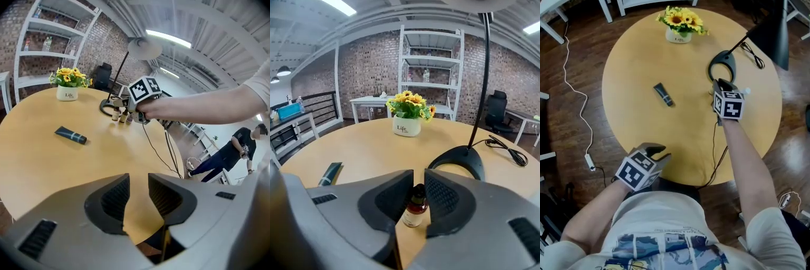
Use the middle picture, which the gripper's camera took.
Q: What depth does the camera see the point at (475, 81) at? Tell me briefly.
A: 1.43m.
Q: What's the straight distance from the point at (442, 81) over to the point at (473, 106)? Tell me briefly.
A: Approximately 0.97m.
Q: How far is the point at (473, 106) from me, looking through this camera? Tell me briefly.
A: Roughly 1.72m from the viewpoint.
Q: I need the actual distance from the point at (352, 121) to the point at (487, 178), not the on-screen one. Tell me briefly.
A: My estimate is 3.28m.
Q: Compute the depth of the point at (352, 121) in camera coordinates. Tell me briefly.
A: Roughly 2.77m from the viewpoint.
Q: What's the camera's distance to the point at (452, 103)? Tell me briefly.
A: It's about 1.83m away.
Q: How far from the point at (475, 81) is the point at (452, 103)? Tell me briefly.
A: Close to 0.79m.
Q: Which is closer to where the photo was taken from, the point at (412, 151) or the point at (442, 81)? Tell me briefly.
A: That would be the point at (412, 151).
